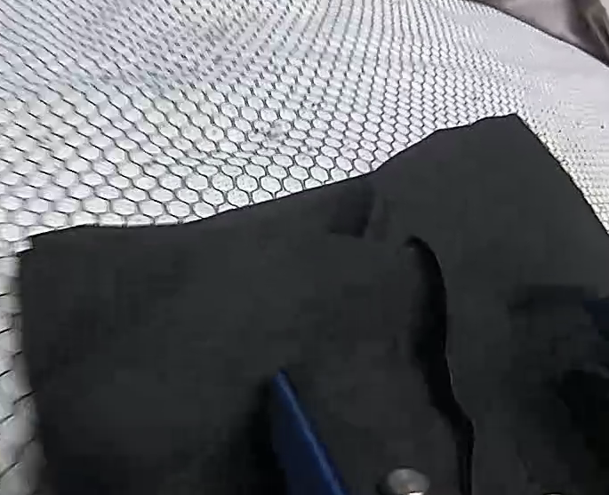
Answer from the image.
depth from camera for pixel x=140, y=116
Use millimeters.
255mm.
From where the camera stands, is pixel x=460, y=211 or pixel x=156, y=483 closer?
Pixel x=156, y=483.
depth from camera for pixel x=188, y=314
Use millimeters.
146mm.
